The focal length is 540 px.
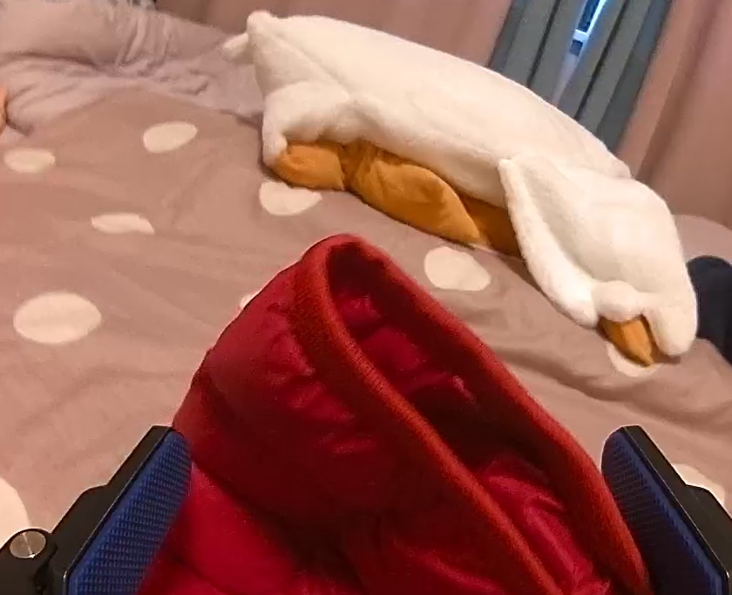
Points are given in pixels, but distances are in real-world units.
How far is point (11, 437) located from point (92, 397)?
63 mm

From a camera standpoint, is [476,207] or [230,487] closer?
[230,487]

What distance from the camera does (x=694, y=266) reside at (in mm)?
547

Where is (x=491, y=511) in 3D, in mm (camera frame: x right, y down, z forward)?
(21, 36, 84)

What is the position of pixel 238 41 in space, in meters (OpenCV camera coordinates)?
(-0.178, -0.345, 0.658)

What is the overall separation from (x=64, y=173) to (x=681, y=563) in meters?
0.67

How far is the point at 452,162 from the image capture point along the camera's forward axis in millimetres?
566

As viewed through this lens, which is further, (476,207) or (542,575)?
(476,207)

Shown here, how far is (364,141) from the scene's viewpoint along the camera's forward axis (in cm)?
60.2

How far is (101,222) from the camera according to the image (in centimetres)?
49.6

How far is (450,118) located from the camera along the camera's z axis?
1.844 feet

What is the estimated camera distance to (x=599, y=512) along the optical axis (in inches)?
3.29

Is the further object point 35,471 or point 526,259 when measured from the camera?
point 526,259

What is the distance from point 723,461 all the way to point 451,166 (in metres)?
0.42

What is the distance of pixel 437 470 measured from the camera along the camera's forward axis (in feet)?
0.29

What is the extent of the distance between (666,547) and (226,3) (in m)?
1.58

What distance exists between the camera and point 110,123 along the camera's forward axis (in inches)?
25.17

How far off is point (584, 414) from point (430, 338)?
0.41 meters

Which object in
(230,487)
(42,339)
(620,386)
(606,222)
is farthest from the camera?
(606,222)

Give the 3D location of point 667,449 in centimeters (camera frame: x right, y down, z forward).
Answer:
(27.8, 14.4, 43.0)

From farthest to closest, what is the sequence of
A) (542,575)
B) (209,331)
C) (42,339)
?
1. (209,331)
2. (42,339)
3. (542,575)

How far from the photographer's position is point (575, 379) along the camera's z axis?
18.58 inches

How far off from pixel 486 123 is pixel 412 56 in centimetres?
13.1
